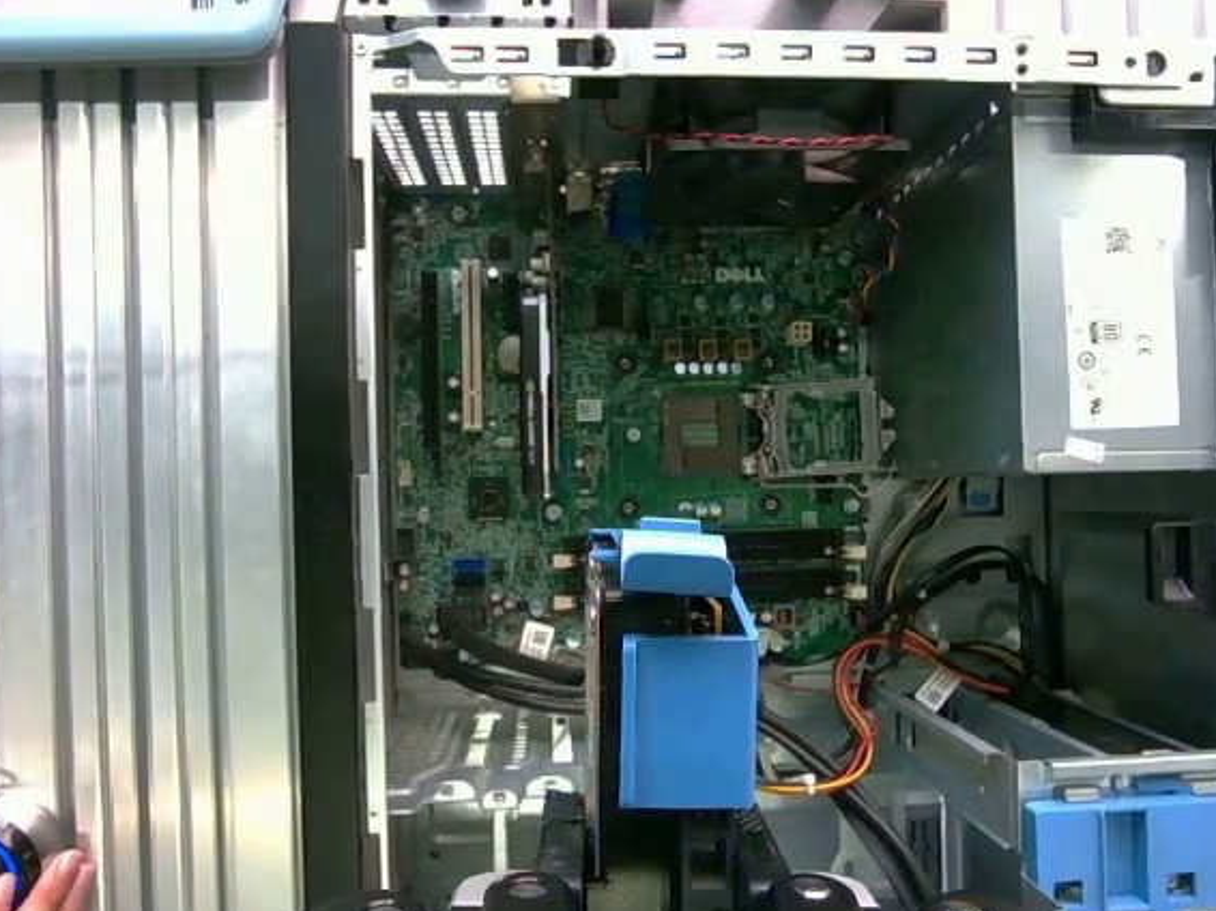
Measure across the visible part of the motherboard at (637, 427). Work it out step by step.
True size ≈ 24.7 cm
Edges: (393, 416), (881, 439)
Size in pixels = √((881 − 393)² + (439 − 416)²) = 489 px
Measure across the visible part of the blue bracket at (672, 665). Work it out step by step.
True size ≈ 1.9 cm
Edges: (621, 671), (757, 657)
Size in pixels = √((757 − 621)² + (671 − 657)²) = 137 px
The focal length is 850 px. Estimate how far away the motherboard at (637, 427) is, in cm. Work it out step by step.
Distance = focal length × true size ÷ size in pixels = 850 × 24.7 ÷ 489 = 42.9 cm
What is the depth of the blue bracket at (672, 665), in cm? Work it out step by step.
Distance = focal length × true size ÷ size in pixels = 850 × 1.9 ÷ 137 = 11.8 cm
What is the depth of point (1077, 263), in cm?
31.3
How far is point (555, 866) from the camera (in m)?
0.12
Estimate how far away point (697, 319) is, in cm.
44.5
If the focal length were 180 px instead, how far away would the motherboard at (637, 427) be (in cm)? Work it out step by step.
Distance = focal length × true size ÷ size in pixels = 180 × 24.7 ÷ 489 = 9.1 cm
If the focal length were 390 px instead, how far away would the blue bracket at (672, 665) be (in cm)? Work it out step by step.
Distance = focal length × true size ÷ size in pixels = 390 × 1.9 ÷ 137 = 5.4 cm
